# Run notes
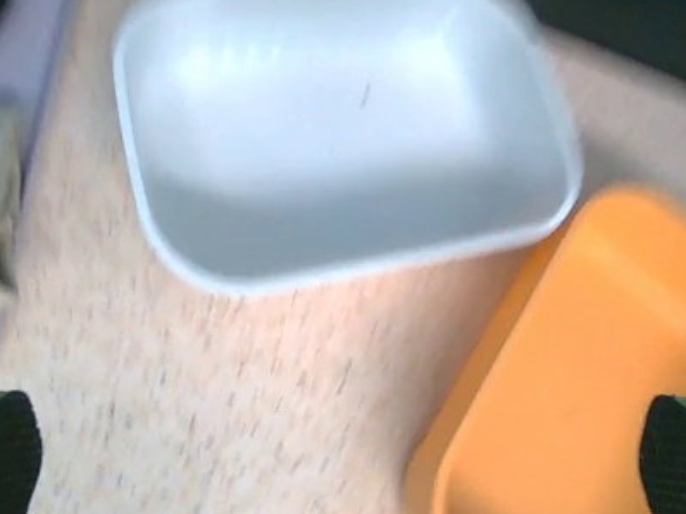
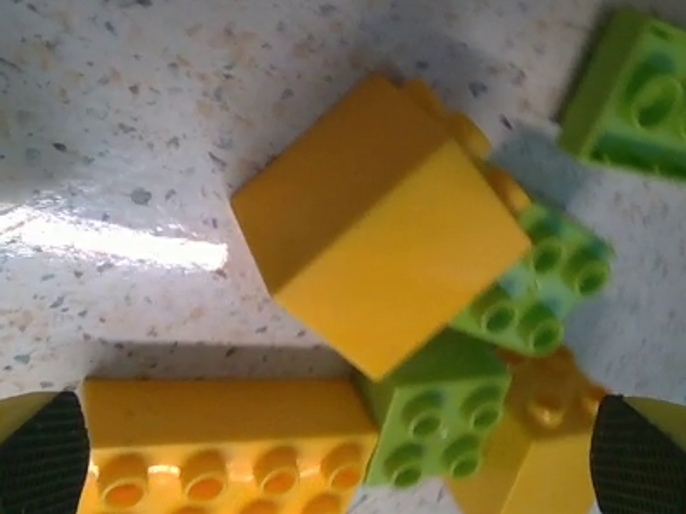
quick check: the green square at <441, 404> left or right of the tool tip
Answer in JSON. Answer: {"value": "right"}
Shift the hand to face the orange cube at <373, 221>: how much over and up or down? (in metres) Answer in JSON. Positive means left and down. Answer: {"left_m": -0.005, "down_m": -0.019}
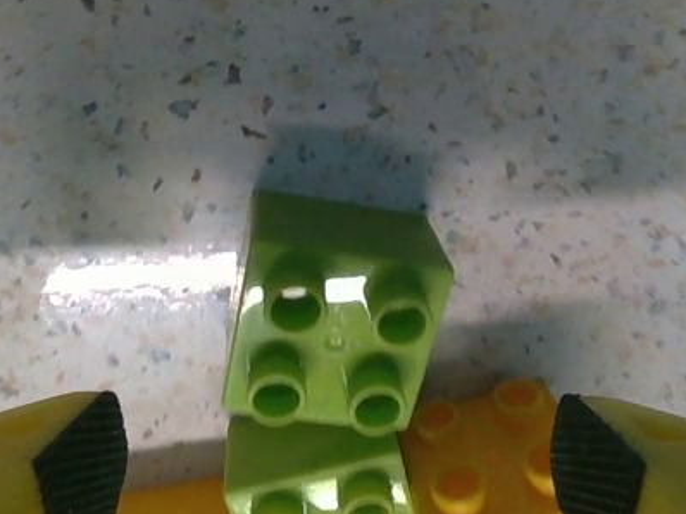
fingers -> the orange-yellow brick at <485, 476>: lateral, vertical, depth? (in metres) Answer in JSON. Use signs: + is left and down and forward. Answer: {"left_m": -0.025, "down_m": 0.024, "forward_m": 0.012}
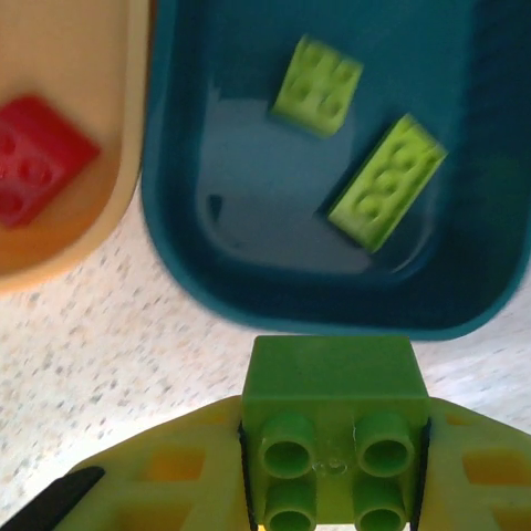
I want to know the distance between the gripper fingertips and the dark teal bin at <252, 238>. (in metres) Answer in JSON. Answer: {"value_m": 0.136}
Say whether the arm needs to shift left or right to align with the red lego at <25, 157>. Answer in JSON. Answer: {"value": "left"}
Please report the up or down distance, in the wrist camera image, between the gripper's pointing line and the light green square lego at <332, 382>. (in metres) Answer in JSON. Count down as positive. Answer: {"down_m": -0.018}
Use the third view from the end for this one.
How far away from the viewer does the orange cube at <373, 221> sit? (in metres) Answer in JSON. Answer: {"value_m": 0.106}
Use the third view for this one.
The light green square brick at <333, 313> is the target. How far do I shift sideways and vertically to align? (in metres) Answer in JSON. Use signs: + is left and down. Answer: {"left_m": 0.001, "down_m": -0.009}
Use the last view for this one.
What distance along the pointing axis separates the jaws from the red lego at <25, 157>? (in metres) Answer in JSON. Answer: {"value_m": 0.097}
